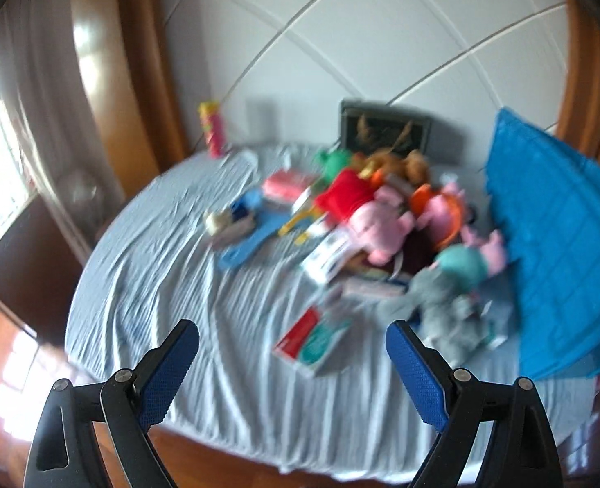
[request] Can you see whether the point at x=450, y=373 or the point at x=80, y=232 is farther from the camera?
[reply] point at x=80, y=232
[request] Can you see whether the point at x=176, y=268 or the point at x=378, y=328 is farther from the camera?
[reply] point at x=176, y=268
[request] Can you see whether the point at x=485, y=133 or the point at x=110, y=351 is farther from the camera?
[reply] point at x=485, y=133
[request] Guess how far the point at x=287, y=416 is from the lens. Answer in cm.
[reply] 29.1
[request] I'd like to know the distance between the point at x=110, y=351 and the point at x=176, y=268. Answer in cm.
[reply] 22.8
